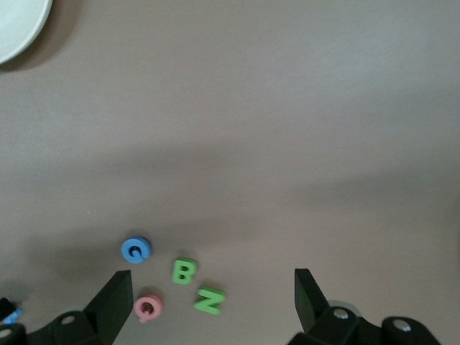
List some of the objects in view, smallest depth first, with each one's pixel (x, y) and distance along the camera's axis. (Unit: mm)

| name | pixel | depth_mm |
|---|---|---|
| blue plastic piece | [135, 249] | 333 |
| green letter B | [184, 269] | 338 |
| pink letter Q | [146, 307] | 353 |

